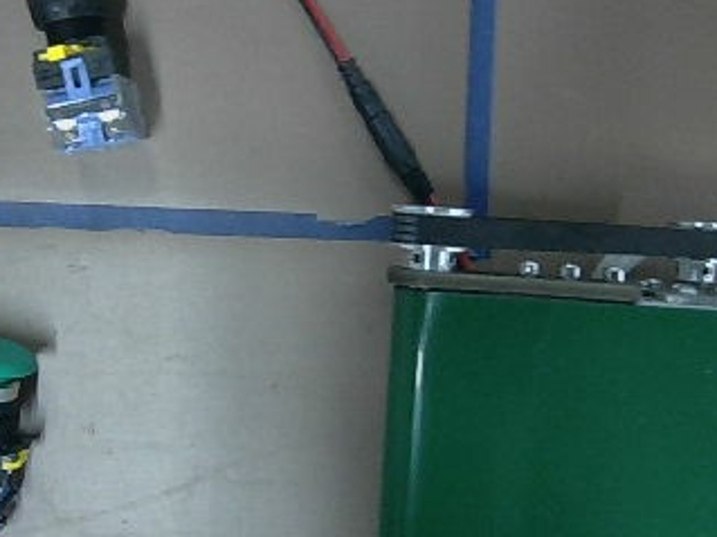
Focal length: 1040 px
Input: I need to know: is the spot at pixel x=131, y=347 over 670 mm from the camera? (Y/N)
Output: N
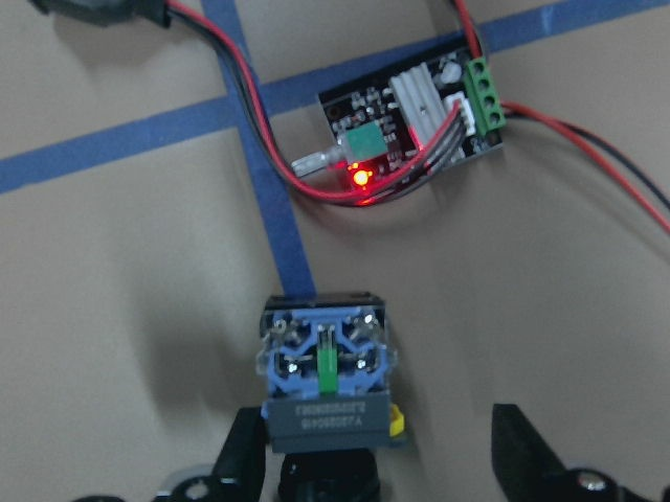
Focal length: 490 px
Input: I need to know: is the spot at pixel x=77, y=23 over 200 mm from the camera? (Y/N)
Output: N
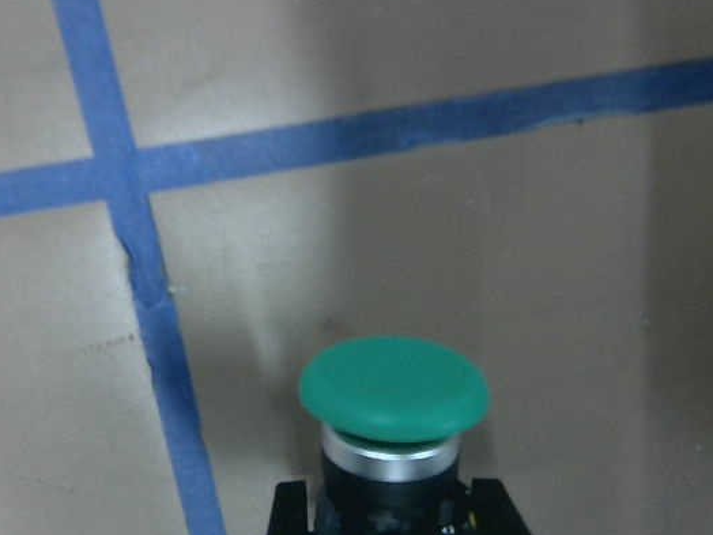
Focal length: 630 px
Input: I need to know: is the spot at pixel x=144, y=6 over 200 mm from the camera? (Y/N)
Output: N
